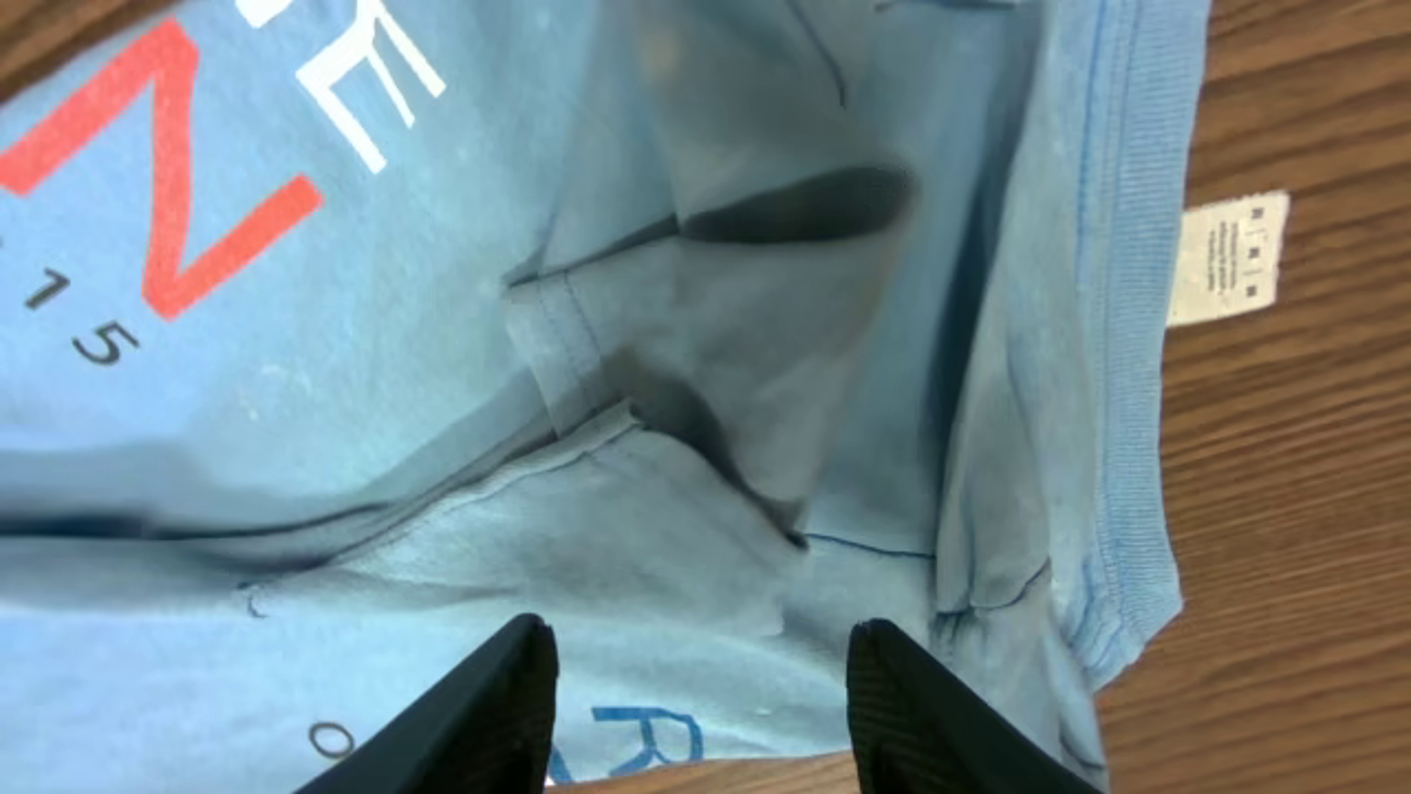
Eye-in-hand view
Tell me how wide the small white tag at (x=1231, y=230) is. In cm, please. 2 cm.
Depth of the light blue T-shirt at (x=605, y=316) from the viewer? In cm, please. 17 cm.
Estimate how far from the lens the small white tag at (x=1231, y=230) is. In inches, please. 6 in.
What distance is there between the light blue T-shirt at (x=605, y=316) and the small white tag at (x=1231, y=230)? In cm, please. 14 cm.
